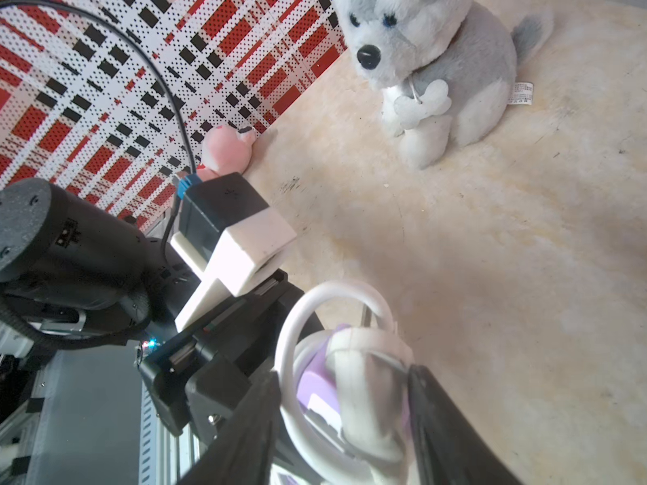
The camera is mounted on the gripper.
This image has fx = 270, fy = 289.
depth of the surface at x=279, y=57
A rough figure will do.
0.57 metres.
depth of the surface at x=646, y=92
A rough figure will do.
0.24 metres.
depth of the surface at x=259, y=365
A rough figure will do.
0.16 metres.
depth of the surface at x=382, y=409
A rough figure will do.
0.09 metres.
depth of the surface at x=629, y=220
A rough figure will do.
0.22 metres.
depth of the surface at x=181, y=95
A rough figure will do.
0.55 metres.
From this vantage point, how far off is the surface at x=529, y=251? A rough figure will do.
0.25 metres.
